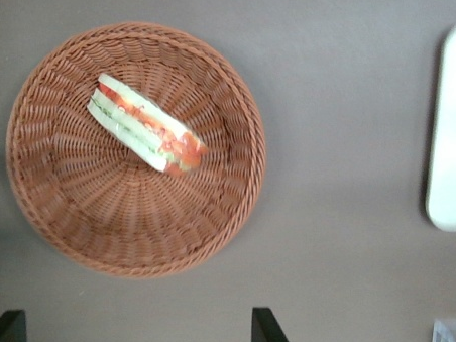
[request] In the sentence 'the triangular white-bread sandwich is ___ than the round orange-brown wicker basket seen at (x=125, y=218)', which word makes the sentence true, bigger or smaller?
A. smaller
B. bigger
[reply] A.
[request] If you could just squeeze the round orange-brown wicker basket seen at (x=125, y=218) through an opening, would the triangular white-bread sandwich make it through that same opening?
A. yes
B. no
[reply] A.
